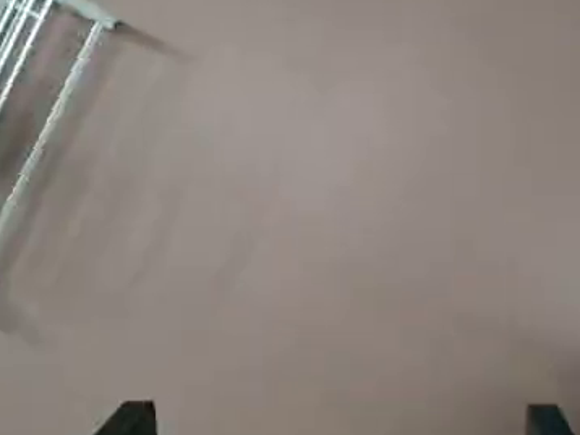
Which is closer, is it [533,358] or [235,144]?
[533,358]

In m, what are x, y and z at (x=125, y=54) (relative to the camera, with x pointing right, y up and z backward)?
(-0.165, 0.167, -0.666)

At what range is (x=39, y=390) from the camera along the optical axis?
68.4cm

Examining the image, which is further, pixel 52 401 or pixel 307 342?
pixel 52 401

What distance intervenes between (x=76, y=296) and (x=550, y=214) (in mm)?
480

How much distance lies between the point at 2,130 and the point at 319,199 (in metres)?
0.341

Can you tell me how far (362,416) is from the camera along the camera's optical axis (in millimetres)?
610

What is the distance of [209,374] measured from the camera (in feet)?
2.112

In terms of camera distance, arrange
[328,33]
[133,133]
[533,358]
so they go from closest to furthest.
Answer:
1. [533,358]
2. [328,33]
3. [133,133]

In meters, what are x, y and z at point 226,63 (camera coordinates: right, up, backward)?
(-0.062, 0.155, -0.643)

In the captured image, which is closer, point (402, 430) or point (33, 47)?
point (402, 430)

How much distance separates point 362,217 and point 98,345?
0.981ft

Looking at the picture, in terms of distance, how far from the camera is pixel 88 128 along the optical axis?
67.5 cm

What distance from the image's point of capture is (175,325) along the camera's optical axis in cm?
65.2

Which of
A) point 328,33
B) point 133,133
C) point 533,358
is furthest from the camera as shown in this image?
point 133,133

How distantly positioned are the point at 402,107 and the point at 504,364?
0.267 meters

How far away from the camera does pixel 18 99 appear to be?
0.690 meters

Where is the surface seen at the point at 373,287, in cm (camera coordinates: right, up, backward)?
(8.2, -6.8, -60.8)

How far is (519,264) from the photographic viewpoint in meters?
0.577

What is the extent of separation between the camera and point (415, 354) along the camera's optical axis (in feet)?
1.964

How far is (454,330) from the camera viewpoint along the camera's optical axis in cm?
59.0

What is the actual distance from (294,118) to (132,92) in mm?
170

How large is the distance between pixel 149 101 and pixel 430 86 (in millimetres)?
283
